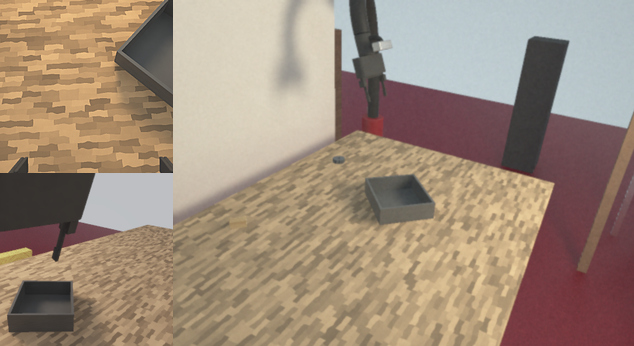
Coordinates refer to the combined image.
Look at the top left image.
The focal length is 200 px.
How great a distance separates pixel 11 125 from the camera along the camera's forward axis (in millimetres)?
364

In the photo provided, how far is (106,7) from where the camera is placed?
0.425m

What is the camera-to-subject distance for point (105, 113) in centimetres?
36.4

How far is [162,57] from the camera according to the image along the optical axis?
387mm

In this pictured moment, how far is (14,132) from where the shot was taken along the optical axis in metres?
0.360

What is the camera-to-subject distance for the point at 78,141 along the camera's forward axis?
353mm

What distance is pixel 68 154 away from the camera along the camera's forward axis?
1.141ft

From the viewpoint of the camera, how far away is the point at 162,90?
33.8cm

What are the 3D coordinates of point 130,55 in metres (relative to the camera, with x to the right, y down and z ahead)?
(0.088, -0.061, 0.390)

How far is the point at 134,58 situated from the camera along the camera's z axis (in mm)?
388
